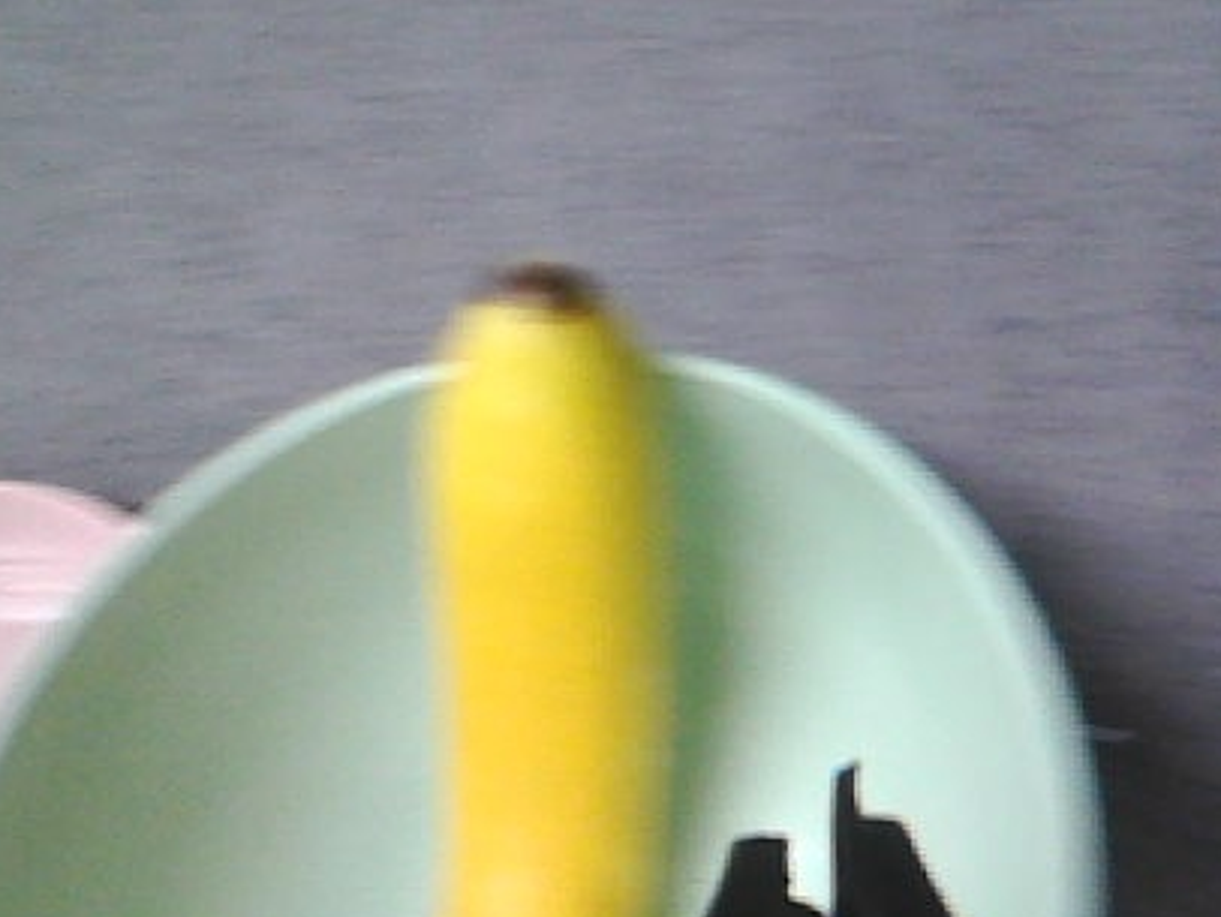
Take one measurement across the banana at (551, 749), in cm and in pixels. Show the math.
Real span ≈ 4.0 cm
Endpoints: (445, 750), (665, 748)
Apparent span = √((665 − 445)² + (750 − 748)²) = 220 px
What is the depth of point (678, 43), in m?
0.420
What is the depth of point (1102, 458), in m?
0.348
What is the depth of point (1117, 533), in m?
0.341
